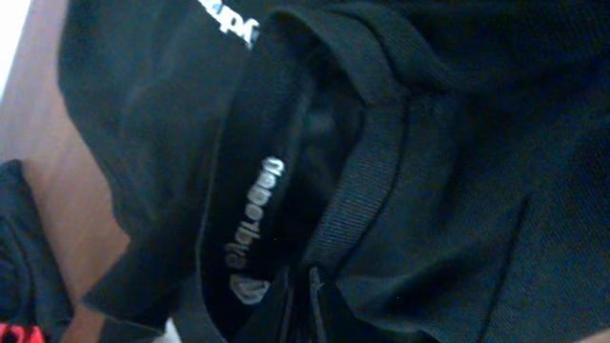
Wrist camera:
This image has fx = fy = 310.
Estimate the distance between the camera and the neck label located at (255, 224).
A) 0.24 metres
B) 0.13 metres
B)
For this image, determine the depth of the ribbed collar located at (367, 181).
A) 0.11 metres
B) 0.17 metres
A)
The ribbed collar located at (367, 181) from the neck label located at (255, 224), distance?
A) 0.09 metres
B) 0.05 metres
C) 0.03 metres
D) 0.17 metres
B)
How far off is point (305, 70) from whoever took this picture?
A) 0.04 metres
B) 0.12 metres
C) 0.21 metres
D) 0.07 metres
B)
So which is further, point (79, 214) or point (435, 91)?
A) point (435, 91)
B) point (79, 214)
B)
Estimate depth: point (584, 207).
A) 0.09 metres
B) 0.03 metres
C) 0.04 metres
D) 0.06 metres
A)
